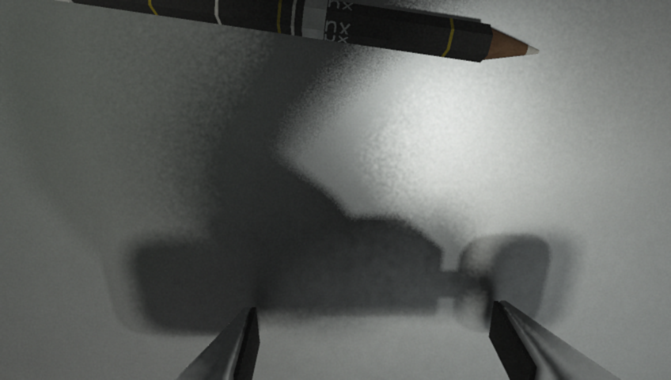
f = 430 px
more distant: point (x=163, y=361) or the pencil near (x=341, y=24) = point (x=163, y=361)
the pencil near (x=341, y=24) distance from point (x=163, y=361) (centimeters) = 13.5
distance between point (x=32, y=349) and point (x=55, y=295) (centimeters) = 2.9
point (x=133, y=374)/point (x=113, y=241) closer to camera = point (x=113, y=241)
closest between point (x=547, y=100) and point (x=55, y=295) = point (x=547, y=100)
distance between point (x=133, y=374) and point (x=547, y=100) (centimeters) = 17.2
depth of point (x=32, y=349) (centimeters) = 15.7
